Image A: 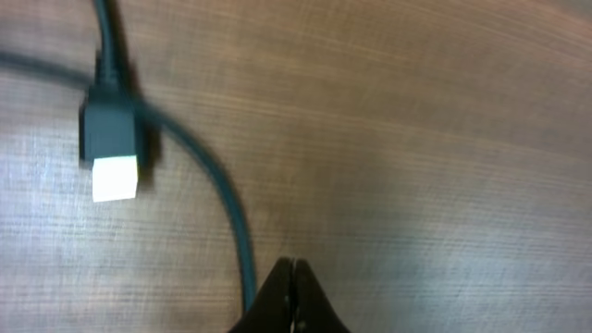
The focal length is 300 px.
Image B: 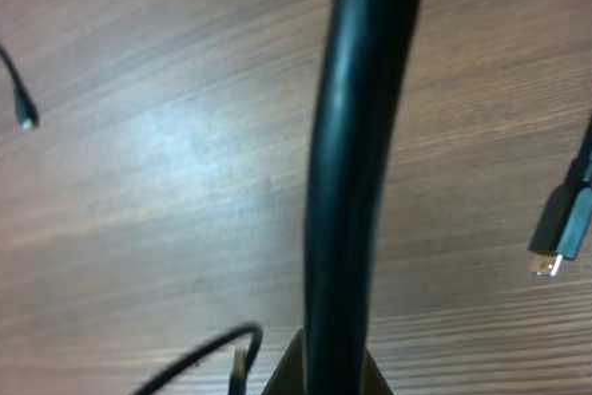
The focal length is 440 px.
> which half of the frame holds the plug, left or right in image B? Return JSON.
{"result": "right"}
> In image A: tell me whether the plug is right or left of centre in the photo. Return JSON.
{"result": "left"}
